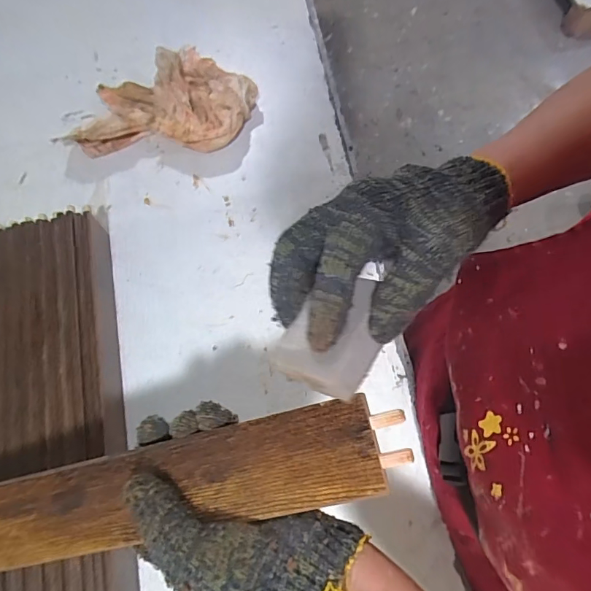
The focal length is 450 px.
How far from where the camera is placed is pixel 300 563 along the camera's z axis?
22.9cm

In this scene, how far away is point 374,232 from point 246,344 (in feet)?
0.826

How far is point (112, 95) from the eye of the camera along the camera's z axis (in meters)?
0.568

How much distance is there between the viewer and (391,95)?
5.407 feet

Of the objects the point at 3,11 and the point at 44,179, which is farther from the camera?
the point at 3,11

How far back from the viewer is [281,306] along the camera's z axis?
267mm

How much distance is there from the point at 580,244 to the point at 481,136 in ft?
5.349

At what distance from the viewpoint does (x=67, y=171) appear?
1.793 feet

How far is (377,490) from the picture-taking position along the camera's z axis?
0.234 m

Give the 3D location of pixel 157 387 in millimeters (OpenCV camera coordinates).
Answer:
(-139, 92, 451)

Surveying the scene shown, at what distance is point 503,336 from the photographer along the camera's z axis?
255 mm

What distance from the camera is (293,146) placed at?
1.788 ft

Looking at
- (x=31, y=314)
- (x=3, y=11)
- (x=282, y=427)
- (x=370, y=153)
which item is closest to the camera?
(x=282, y=427)

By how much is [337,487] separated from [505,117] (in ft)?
5.846

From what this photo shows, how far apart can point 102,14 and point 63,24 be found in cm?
6.4

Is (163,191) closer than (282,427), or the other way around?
(282,427)

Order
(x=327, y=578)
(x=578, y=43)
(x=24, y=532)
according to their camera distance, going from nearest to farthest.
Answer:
(x=327, y=578), (x=24, y=532), (x=578, y=43)

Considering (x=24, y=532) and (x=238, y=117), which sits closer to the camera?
(x=24, y=532)

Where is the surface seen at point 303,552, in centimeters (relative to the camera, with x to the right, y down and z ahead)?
(0.4, 13.4, 23.2)

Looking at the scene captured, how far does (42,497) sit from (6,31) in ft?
2.351

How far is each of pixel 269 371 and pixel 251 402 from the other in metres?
0.036

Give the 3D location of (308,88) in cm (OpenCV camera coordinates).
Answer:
(1.7, -26.3, 56.9)

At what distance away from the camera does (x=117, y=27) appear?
69.1 cm
